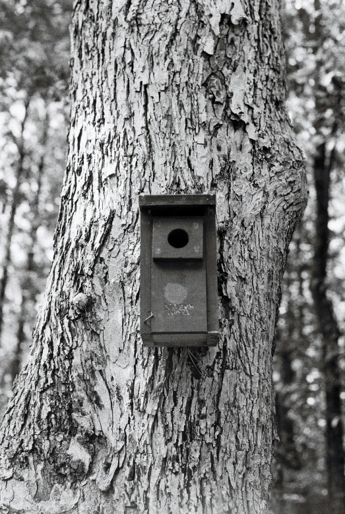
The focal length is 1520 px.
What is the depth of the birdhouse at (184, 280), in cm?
320.4
